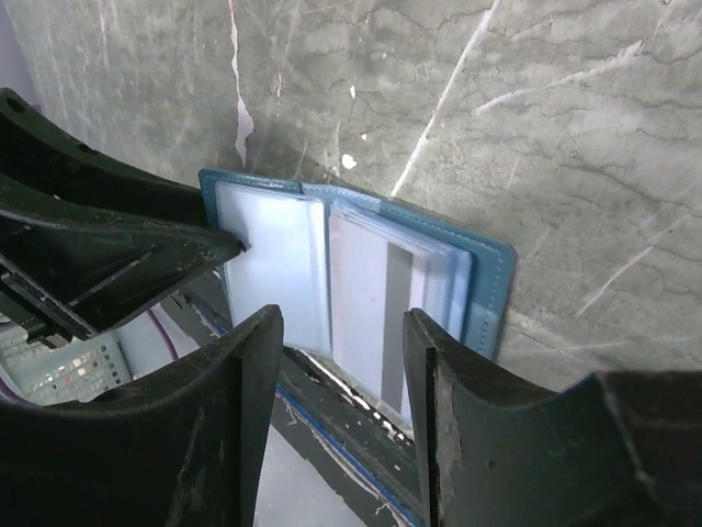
Query: What is the distance between the camera and point <328, 22>? (Unit: mm) Roughly is fine. Tell me briefly.
Result: Looks like 163 millimeters.
Query: Between point <599, 26> and point <371, 26>, which is further from where the shot was taken? Tell me briefly.
Result: Point <371, 26> is the more distant one.
Query: Estimate how far from the lens point <350, 328> is. (Unit: mm) Roughly is fine. Tell me briefly.
Result: 211 millimeters.
Query: What depth does the camera see point <291, 124> at? (Unit: mm) Roughly is fine. Tell me briefly.
Result: I'd say 202 millimeters.
